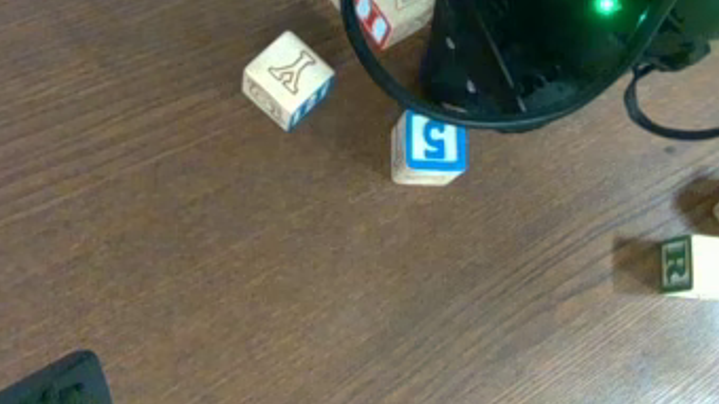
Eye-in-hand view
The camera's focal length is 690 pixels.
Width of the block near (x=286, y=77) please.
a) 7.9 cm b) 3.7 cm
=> b
